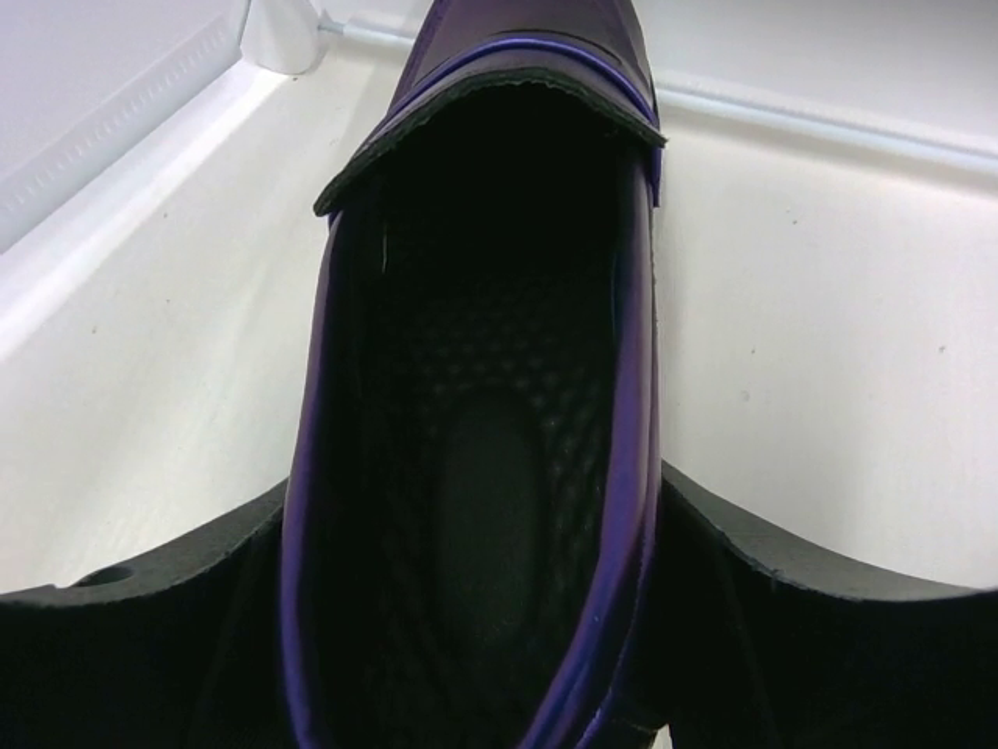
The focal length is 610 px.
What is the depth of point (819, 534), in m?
0.189
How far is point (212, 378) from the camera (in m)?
0.207
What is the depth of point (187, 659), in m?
0.071
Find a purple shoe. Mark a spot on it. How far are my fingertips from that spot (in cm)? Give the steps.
Where the fingertips would meet: at (488, 461), depth ≈ 14.9 cm
Purple shoe: at (470, 514), depth ≈ 12.5 cm
Forward = object depth − fingertip depth = 12.5 − 14.9 = -2.4 cm
Right of the fingertips ≈ -0.3 cm
Down from the fingertips ≈ 0.8 cm
Total distance = √(forward² + right² + down²) = √((-2.4)² + (-0.3)² + 0.8²) = 2.5 cm
